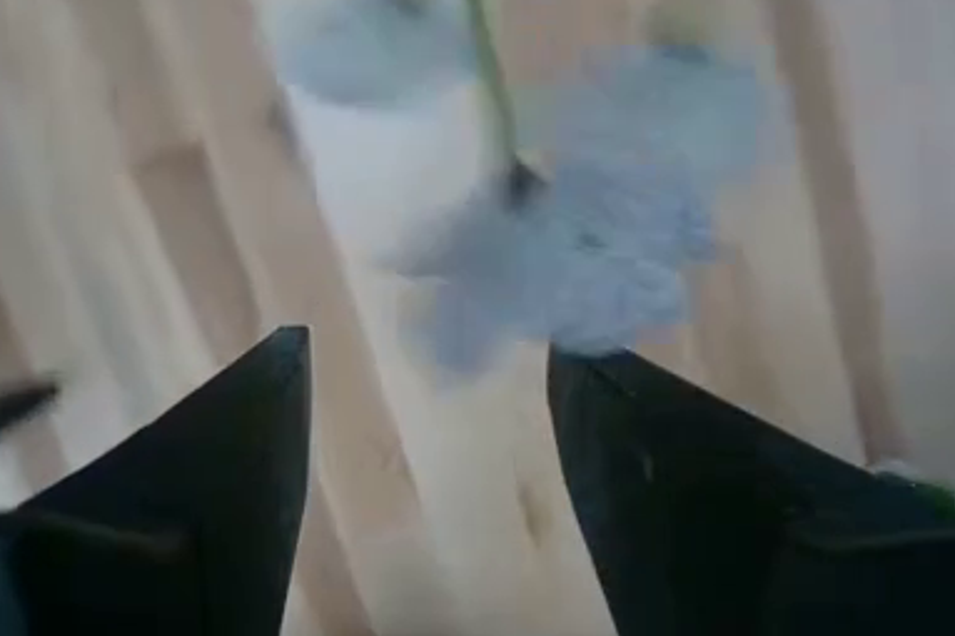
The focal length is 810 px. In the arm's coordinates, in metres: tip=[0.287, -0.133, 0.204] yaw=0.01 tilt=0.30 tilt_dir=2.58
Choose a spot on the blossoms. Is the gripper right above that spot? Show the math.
Blossoms: at (607, 228)
Where the gripper would land: (528, 171)
Gap right in the image ≈ 0.030 m
Gap up in the image ≈ -0.020 m
Image right, in the arm's axes = (cos(yaw), sin(yaw)) = (cos(0.01), sin(0.01)) = (1.000, 0.010)
Image up, in the arm's axes = (-sin(yaw), cos(yaw)) = (-0.010, 1.000)
Move = gap right · image right + gap up · image up = 0.030 · (1.000, 0.010) + (-0.020) · (-0.010, 1.000) = (0.030, -0.020) m
Goal = tip + move = (0.287, -0.133) + (0.030, -0.020) = (0.317, -0.153) m
Distance to move = √(0.030² + (-0.020)²) = 0.036 m
Lined up (within 0.02 m)? 0.036 ≥ 0.02, so no
